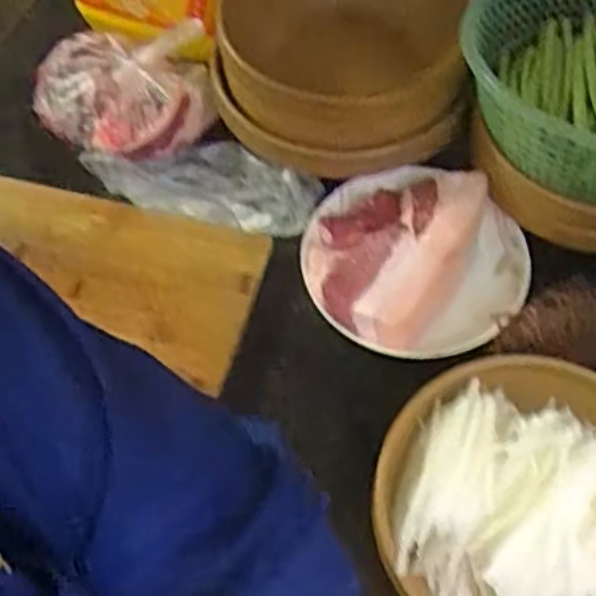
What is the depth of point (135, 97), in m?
0.777
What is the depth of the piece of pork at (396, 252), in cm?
71.7
